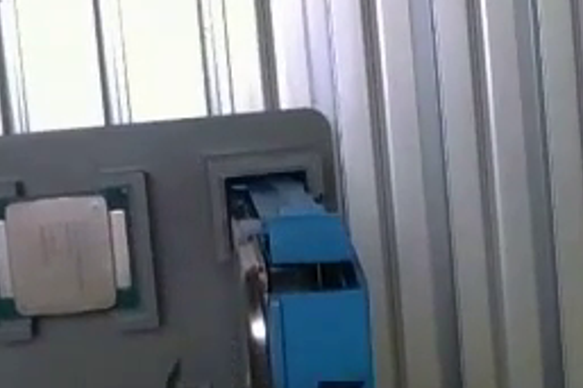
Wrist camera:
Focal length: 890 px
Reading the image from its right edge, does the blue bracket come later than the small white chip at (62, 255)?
no

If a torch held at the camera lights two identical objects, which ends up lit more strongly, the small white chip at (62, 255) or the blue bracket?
the blue bracket

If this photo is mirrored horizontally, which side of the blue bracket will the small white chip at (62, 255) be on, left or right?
right

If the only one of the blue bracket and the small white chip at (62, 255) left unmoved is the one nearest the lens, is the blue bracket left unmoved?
yes

